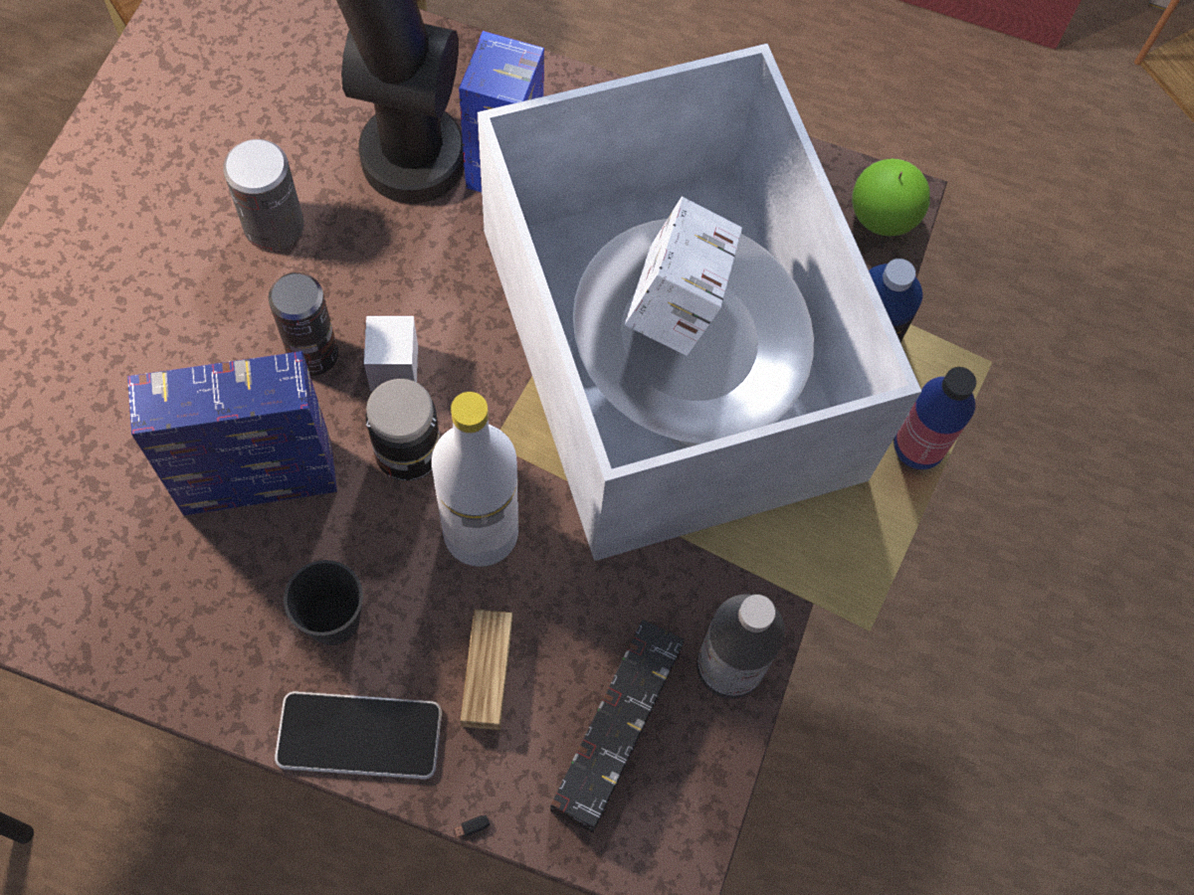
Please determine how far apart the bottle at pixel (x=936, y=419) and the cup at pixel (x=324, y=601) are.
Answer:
Around 0.63 metres
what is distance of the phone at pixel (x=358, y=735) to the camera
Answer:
Around 1.38 metres
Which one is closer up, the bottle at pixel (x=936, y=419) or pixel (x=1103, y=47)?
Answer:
The bottle at pixel (x=936, y=419)
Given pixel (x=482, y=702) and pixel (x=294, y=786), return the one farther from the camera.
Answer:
Pixel (x=294, y=786)
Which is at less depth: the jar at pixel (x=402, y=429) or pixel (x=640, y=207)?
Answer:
The jar at pixel (x=402, y=429)
